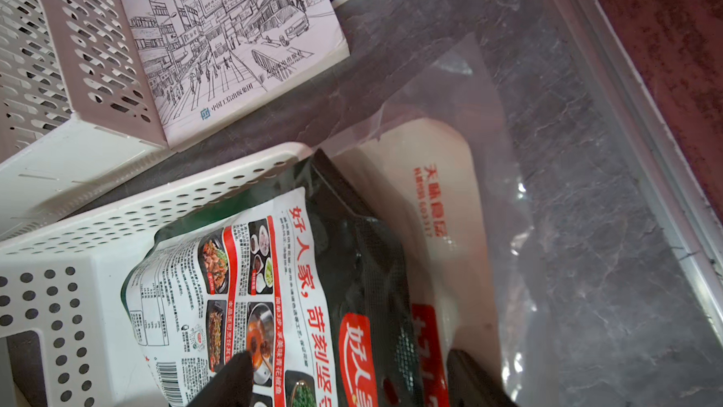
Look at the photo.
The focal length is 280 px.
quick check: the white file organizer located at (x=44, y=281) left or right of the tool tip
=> left
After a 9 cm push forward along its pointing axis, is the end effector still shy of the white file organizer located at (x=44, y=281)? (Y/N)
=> Y
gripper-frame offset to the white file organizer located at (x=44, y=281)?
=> left by 27.5 cm, down by 7.6 cm and forward by 13.2 cm
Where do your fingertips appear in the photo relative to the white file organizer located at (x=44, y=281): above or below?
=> below
